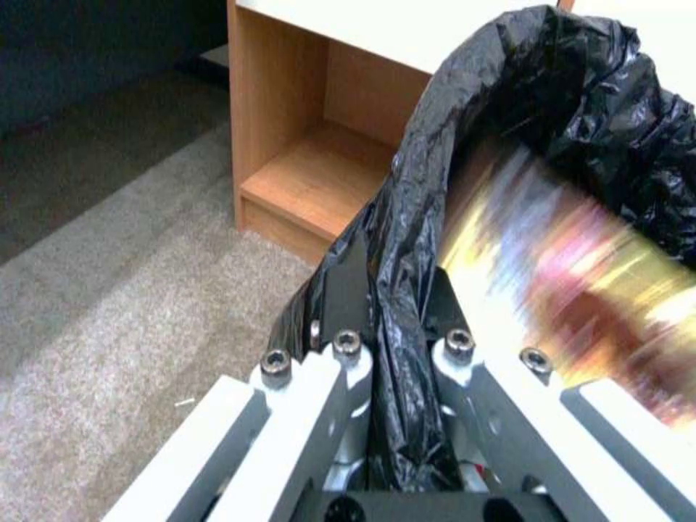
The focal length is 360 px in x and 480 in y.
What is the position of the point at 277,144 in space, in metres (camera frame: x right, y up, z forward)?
(-0.123, 0.158, 0.636)

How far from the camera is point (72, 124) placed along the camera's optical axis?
0.750 m

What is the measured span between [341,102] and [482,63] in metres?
0.672

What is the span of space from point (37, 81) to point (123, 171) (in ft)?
1.088

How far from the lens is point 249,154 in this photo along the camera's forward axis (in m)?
0.568

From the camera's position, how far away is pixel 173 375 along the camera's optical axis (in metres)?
0.426

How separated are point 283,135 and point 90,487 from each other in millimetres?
472

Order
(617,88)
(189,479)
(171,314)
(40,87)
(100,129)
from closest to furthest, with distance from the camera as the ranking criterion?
(189,479), (617,88), (40,87), (171,314), (100,129)

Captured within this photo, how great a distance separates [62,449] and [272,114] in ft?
1.431

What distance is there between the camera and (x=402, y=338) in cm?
9.0

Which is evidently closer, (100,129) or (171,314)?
(171,314)

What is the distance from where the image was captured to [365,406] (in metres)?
0.089

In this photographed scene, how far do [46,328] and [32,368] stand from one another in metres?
0.048

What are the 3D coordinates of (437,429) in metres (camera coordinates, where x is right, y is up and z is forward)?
(0.022, -0.030, 0.084)

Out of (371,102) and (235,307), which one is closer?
(235,307)

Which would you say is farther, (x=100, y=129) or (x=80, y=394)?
(x=100, y=129)

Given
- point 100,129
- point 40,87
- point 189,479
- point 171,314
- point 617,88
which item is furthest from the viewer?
point 100,129

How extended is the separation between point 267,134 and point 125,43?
0.218 metres

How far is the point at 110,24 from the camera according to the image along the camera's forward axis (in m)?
0.410

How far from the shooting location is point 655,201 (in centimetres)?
17.7

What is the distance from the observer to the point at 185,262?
54.7 cm

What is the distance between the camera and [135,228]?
0.579 metres

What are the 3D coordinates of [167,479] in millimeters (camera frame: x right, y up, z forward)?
(-31, -28, 61)
